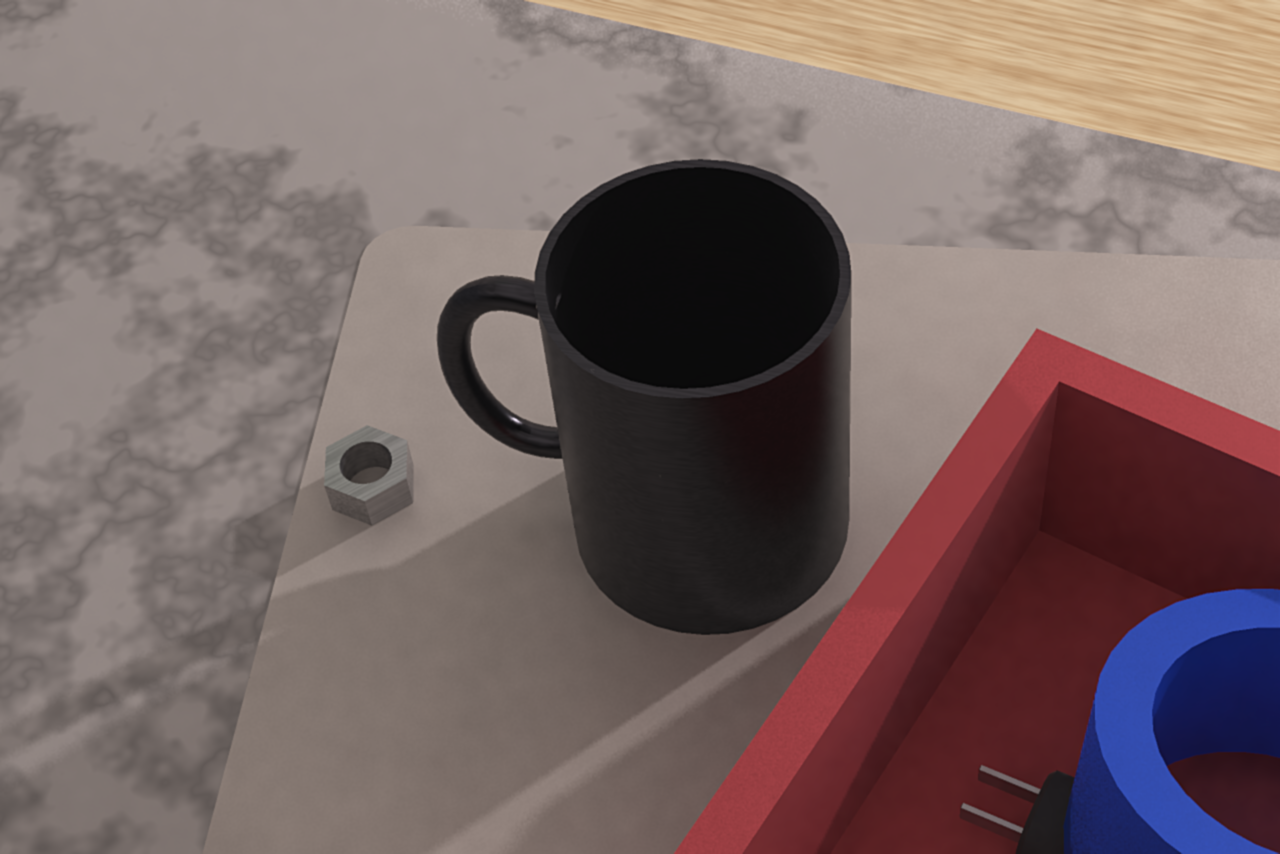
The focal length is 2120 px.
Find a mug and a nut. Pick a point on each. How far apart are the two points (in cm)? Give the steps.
Mug: pixel (693, 463), depth: about 56.0 cm
Nut: pixel (360, 458), depth: about 67.0 cm
Offset in the image plane: about 10.3 cm
Depth offset = 67.0 - 56.0 = 11.0 cm
Straight-line distance = sqrt(offset in the image plane^2 + depth offset^2) = sqrt(10.3^2 + 11.0^2) = 15.1 cm
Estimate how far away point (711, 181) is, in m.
0.59
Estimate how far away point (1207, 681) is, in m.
0.55
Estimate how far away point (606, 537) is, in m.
0.61
